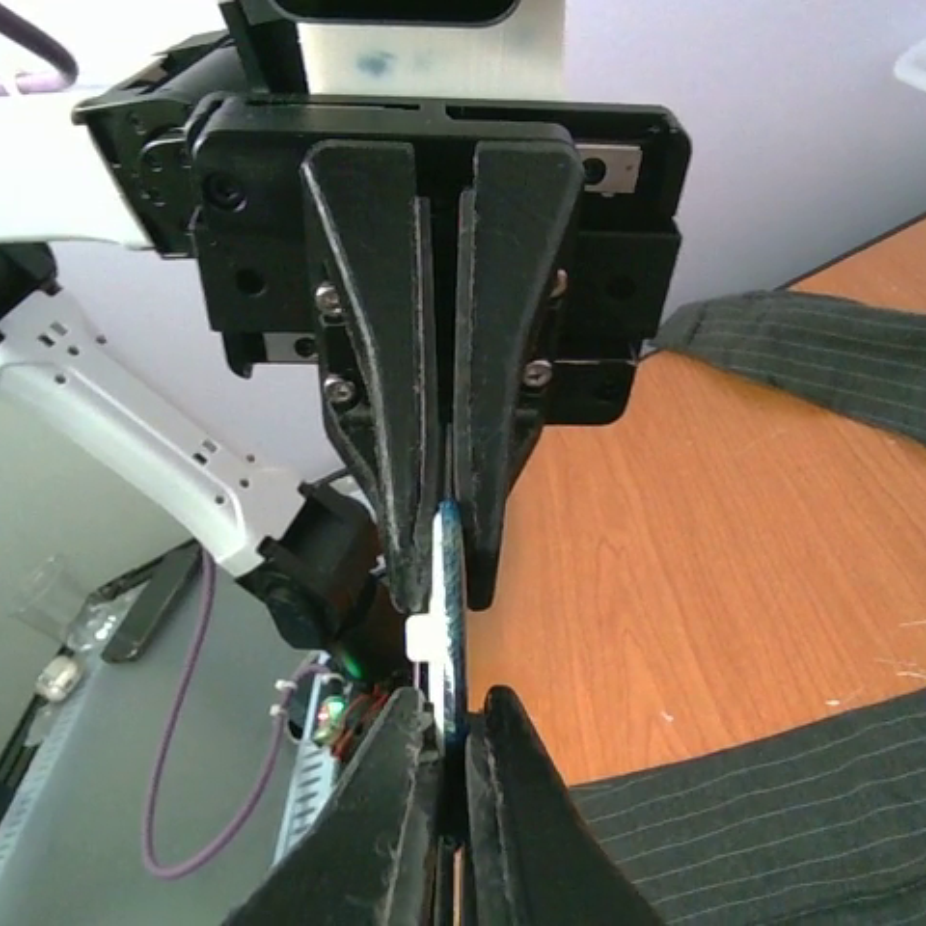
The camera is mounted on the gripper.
Query: If air were blown at the shirt at column 871, row 811 from the photo's middle outward, which way would the shirt at column 871, row 811 be pushed, right or left?
A) left
B) right
Result: B
Query: Would the NumPy slice img[:, img.shape[1] // 2:] include the part of the shirt at column 871, row 811?
A) yes
B) no
Result: A
